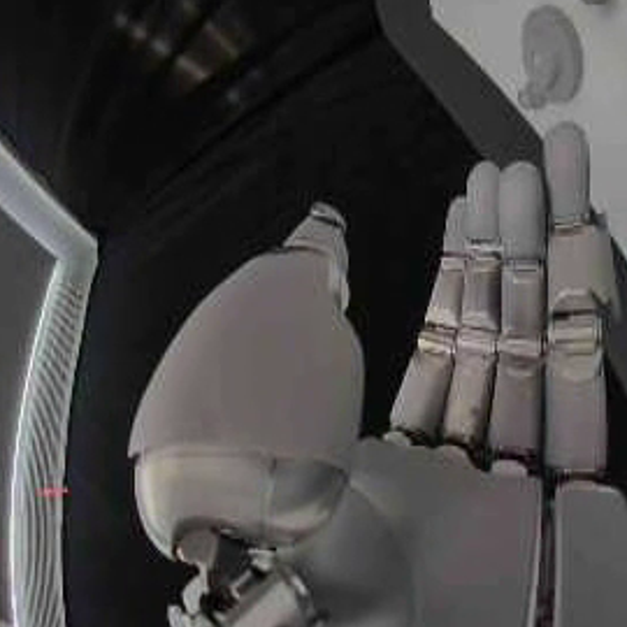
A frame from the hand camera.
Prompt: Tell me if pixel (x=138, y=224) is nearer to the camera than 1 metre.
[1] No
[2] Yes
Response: [1] No

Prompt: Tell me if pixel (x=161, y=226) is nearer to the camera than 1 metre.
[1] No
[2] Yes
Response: [1] No

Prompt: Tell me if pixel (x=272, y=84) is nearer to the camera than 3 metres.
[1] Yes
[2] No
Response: [1] Yes

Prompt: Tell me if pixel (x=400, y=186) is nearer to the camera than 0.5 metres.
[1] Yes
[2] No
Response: [2] No

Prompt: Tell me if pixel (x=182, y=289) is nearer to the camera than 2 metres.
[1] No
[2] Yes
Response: [2] Yes

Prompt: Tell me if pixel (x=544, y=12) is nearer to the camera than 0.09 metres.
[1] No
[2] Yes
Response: [1] No

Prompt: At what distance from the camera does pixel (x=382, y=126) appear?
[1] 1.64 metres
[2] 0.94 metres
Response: [2] 0.94 metres

